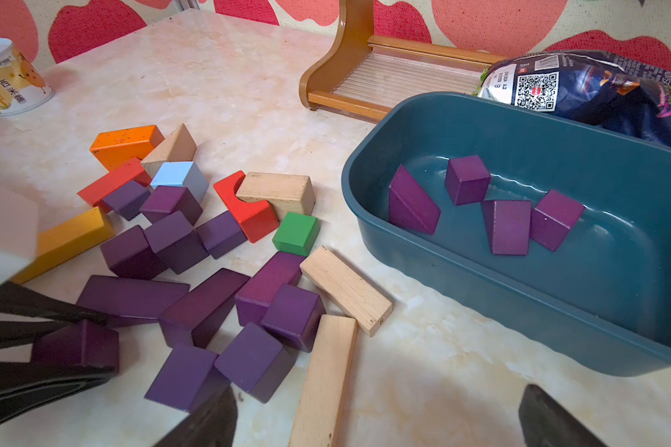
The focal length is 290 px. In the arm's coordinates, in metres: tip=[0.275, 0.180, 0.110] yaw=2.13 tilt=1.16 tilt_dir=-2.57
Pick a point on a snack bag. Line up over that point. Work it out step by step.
Snack bag: pixel (611, 93)
Spot straight below the gripper: (382, 445)
Error right in the picture ≈ 0.190 m
Error up in the picture ≈ 0.215 m
Picture right, in the arm's axes = (cos(yaw), sin(yaw)) = (cos(2.13), sin(2.13)) = (-0.531, 0.848)
Picture up, in the arm's axes = (-sin(yaw), cos(yaw)) = (-0.848, -0.531)
Move = error right × picture right + error up × picture up = 0.190 × (-0.531, 0.848) + 0.215 × (-0.848, -0.531) = (-0.283, 0.047) m
Goal = tip + move = (0.275, 0.180) + (-0.283, 0.047) = (-0.008, 0.227) m
Distance to move = √((-0.283)² + 0.047²) = 0.287 m
Lined up to begin with (within 0.02 m)? 0.287 ≥ 0.02, so no
